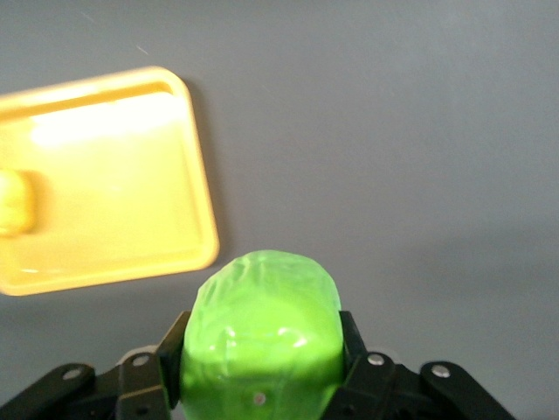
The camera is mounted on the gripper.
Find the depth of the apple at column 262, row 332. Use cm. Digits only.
12.0
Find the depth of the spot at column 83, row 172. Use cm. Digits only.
46.8
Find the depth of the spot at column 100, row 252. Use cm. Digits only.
48.6
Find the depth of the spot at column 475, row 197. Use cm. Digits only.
45.7
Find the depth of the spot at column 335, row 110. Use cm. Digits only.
44.5
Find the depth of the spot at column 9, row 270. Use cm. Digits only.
49.4
